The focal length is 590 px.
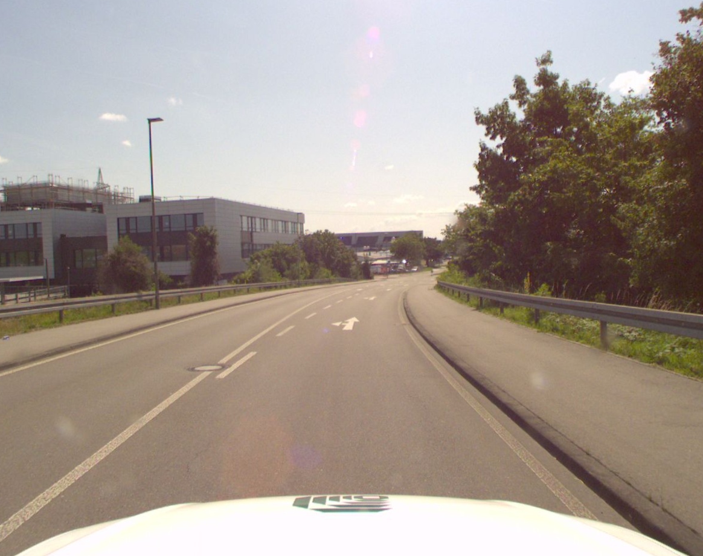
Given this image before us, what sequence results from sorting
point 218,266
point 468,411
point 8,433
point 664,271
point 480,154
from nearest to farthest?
point 8,433, point 468,411, point 664,271, point 480,154, point 218,266

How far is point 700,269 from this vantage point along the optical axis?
11.5m

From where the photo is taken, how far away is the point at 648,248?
1281 cm

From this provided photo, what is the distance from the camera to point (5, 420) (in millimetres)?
6121

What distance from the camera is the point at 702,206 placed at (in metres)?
11.7

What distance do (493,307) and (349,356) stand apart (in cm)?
1054

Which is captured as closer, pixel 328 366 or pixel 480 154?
pixel 328 366

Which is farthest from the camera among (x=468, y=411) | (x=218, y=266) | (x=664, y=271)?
(x=218, y=266)

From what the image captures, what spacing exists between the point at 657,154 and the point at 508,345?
4615 millimetres

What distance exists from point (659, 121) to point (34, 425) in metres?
12.0

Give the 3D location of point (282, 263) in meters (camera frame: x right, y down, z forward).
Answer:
(-8.43, -1.73, 69.71)

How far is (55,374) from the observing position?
8.94m

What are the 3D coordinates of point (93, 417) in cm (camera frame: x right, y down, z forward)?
(-280, 149, 624)

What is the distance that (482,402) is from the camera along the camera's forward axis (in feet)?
22.7

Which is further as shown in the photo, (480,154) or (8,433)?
(480,154)

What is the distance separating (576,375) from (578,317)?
597 cm

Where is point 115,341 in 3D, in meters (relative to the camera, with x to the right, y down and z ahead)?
(-5.59, 1.48, 13.61)

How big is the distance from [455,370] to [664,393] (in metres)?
3.20

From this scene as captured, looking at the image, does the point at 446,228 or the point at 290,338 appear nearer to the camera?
the point at 290,338

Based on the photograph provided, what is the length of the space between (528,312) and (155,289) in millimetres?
19172

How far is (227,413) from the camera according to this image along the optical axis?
21.2ft

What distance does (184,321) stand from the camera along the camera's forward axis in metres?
19.3

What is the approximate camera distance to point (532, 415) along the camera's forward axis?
5.73m
